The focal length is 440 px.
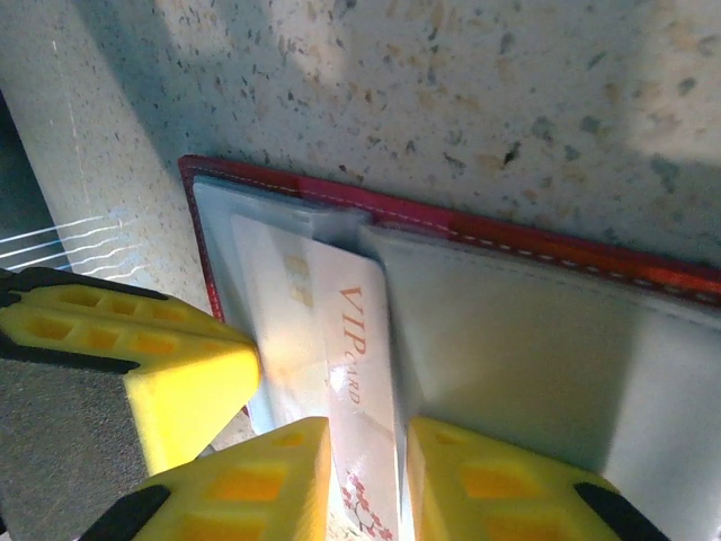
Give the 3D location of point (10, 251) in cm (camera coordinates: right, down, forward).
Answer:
(-44.2, -2.9, 54.8)

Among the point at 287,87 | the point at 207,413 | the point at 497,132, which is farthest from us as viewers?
the point at 207,413

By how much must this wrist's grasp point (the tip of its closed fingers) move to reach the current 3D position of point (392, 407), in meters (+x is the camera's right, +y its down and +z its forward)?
(0.005, -0.007, -0.002)

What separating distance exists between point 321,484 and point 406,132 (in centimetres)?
6.3

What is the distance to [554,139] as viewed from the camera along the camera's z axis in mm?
56

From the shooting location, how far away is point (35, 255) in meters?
0.561

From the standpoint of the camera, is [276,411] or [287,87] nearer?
[287,87]

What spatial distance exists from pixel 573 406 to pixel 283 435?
4.9 centimetres

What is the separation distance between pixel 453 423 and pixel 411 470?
13 mm

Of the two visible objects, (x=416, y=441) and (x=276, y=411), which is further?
(x=276, y=411)

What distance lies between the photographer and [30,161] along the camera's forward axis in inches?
18.79

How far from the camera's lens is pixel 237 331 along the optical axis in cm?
13.5

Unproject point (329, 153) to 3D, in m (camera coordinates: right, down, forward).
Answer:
(-0.007, -0.025, 0.091)

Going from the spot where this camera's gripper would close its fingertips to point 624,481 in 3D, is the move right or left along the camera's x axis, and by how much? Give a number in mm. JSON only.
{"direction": "right", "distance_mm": 37}

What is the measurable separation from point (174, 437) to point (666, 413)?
0.103 m

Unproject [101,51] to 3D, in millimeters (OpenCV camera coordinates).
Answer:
(-105, -90, 176)

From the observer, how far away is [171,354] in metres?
0.111

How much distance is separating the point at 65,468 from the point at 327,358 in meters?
0.065

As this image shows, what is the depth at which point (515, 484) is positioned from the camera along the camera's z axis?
6.9 cm

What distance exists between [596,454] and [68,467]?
0.360 ft

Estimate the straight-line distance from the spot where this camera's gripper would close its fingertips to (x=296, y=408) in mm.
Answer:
38

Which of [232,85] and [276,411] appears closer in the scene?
[232,85]

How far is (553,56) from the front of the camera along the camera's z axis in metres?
0.053

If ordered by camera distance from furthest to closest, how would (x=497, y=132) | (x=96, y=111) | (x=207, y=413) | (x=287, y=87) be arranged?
(x=96, y=111) > (x=207, y=413) > (x=287, y=87) > (x=497, y=132)

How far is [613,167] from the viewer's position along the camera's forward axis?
52 mm

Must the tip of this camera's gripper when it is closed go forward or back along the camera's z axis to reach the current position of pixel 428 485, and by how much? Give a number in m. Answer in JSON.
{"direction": "back", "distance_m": 0.027}

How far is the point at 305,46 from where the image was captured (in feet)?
0.280
